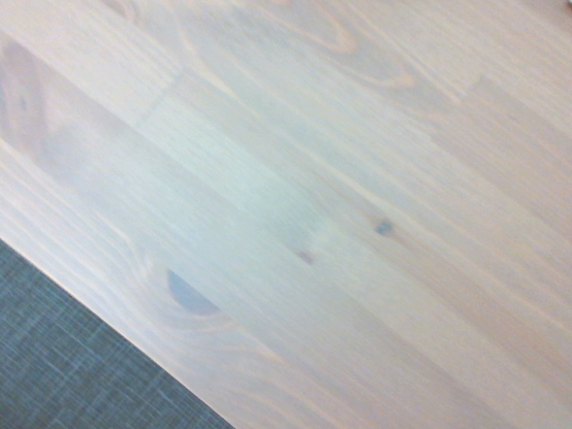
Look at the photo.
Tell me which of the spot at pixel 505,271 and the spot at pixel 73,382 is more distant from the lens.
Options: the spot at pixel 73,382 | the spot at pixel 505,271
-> the spot at pixel 73,382
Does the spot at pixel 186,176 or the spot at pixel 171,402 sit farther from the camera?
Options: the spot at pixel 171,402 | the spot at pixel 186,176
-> the spot at pixel 171,402
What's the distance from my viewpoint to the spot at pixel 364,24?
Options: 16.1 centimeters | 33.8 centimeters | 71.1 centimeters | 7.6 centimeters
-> 33.8 centimeters
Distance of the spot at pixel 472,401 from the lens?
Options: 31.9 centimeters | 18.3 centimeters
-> 31.9 centimeters
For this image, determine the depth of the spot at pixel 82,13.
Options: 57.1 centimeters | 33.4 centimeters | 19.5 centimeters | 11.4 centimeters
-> 33.4 centimeters
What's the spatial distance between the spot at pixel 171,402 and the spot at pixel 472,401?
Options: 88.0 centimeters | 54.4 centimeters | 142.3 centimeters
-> 88.0 centimeters
